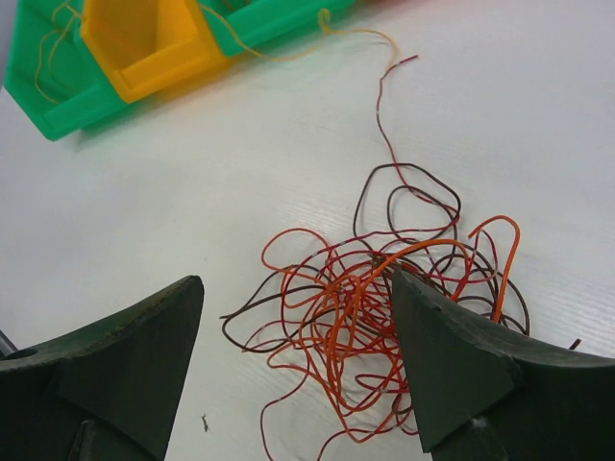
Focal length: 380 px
What's the depth of the surface at column 209, row 36 in this frame in mm?
Answer:
roughly 319 mm
Measure how much further back the surface at column 348, row 67 is relative to the surface at column 147, row 321. (Unit: mm)
Answer:
roughly 206 mm
depth of the surface at column 504, row 139
(Unit: mm)
Answer:
roughly 241 mm
Work out how far the surface at column 209, row 36 is from the surface at column 147, row 321. (Unit: mm)
Answer:
roughly 294 mm
Would you say the surface at column 400, row 387 sits under 140 mm away from the camera?
Answer:
nope
Quick one: depth of the surface at column 326, row 234 in mm?
Answer:
roughly 278 mm
Estimate depth: the surface at column 234, row 378. (Unit: mm)
Answer:
roughly 281 mm
